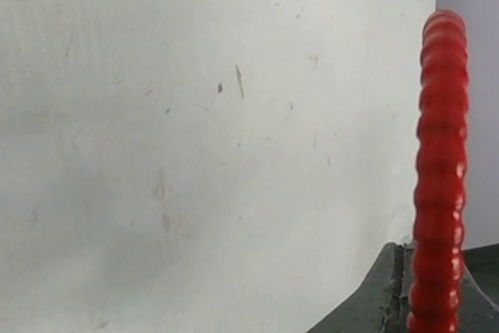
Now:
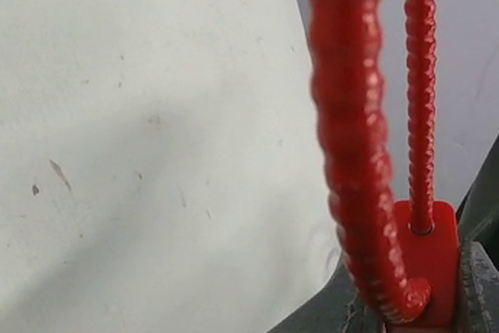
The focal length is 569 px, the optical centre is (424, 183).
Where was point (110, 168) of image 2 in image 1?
[274, 91]
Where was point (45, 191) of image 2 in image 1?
[226, 93]
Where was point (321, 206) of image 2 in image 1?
[408, 189]
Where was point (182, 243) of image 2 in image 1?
[305, 182]
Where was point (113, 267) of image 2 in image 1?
[254, 183]
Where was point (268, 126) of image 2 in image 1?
[389, 98]
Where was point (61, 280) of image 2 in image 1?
[217, 179]
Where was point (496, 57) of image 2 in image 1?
out of view
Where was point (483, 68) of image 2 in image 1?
out of view
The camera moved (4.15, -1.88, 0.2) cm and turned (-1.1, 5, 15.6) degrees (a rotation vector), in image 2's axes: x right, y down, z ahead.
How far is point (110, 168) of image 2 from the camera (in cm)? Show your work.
In image 1: (274, 91)
Lens distortion: small
Corrected for the turn = (274, 91) rotated by (1.1, -5, -15.6) degrees = (198, 129)
Disparity in x = 198 - 110 = 88 px
Pixels from centre = 198 - 424 = -226 px
Depth = (focal length × move right - pixels from centre × move ahead) / disparity = (569 × 4.15 - (-226) × 0.2) / 88 = (2361.35 - (-45.2)) / 88 = 2406.55 / 88 = 27.3 cm
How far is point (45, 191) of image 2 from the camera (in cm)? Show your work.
In image 1: (226, 93)
Lens distortion: too large to triangulate
Depth by eye ≈ 22.5 cm
